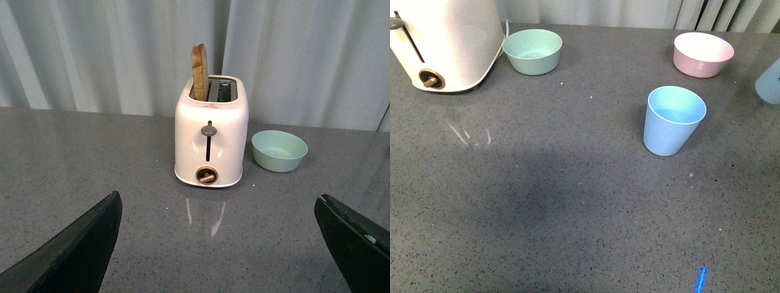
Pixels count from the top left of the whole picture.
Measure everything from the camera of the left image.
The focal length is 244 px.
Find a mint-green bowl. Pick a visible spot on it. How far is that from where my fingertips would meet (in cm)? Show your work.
Where the fingertips would meet: at (216, 201), depth ≈ 10.2 cm
Mint-green bowl: at (280, 151), depth ≈ 58.3 cm
Forward = object depth - fingertip depth = 58.3 - 10.2 = 48.1 cm
Right of the fingertips ≈ 19.6 cm
Down from the fingertips ≈ -1.9 cm
Straight-line distance = √(forward² + right² + down²) = √(48.1² + 19.6² + (-1.9)²) = 52.0 cm
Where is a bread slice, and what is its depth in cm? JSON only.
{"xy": [199, 80], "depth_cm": 42.7}
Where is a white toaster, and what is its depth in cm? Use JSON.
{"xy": [211, 140], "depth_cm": 39.3}
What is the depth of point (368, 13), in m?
0.55
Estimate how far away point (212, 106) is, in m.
0.39
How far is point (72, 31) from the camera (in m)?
0.62
